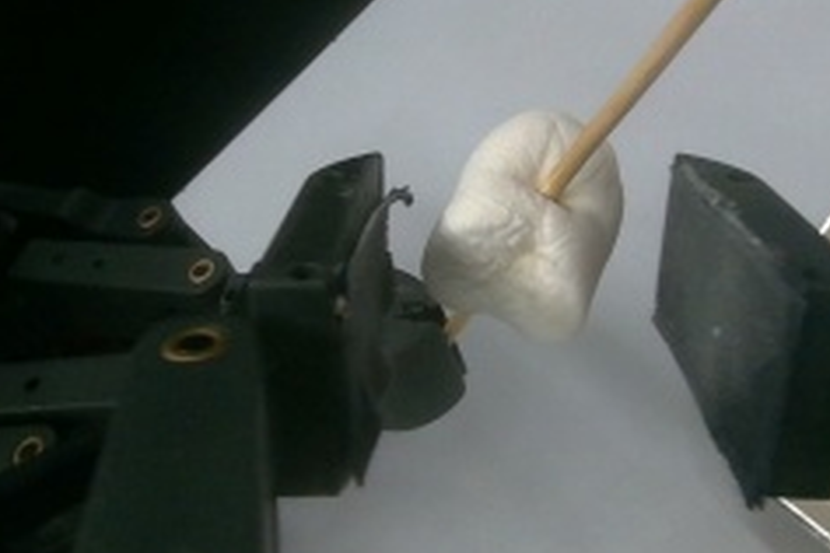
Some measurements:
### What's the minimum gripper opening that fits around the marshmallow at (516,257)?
2.5 centimeters

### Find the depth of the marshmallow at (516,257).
10.9 centimeters

